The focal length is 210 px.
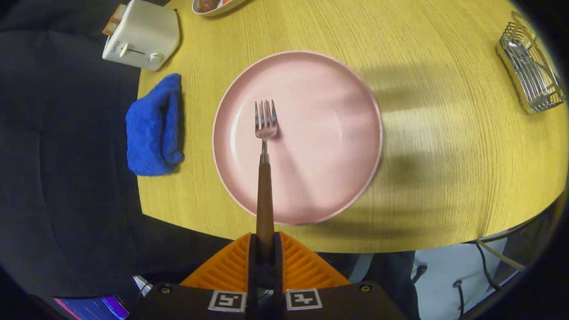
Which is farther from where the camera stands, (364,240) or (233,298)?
(364,240)

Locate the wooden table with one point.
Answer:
[428, 43]

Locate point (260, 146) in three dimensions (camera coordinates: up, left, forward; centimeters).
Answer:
(1.8, 2.9, 24.8)

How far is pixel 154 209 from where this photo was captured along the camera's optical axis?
390 mm

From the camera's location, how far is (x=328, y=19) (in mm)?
213

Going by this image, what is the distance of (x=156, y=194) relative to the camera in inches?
15.09

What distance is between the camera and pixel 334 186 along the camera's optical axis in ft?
0.668

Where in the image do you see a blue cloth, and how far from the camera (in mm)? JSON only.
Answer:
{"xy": [155, 126], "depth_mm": 288}

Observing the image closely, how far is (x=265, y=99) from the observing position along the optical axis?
0.247m

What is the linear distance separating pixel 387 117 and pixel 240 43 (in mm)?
257

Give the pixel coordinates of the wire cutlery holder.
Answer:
(532, 68)

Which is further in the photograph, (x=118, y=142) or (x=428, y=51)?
(x=118, y=142)

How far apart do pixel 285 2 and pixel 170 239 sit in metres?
0.867

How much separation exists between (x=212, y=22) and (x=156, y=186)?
1.363 feet

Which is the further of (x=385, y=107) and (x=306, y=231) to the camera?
(x=306, y=231)

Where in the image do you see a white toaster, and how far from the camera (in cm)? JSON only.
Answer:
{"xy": [141, 34], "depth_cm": 27.9}

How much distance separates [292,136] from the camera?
9.07 inches

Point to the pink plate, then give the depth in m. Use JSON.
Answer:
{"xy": [326, 126], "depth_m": 0.212}

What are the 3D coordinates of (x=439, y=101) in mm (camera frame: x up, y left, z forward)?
(63, -153, 157)

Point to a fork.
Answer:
(265,159)

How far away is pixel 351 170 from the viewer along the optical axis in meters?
0.196

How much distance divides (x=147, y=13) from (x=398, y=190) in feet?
2.003

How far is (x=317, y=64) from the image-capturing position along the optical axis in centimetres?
19.9
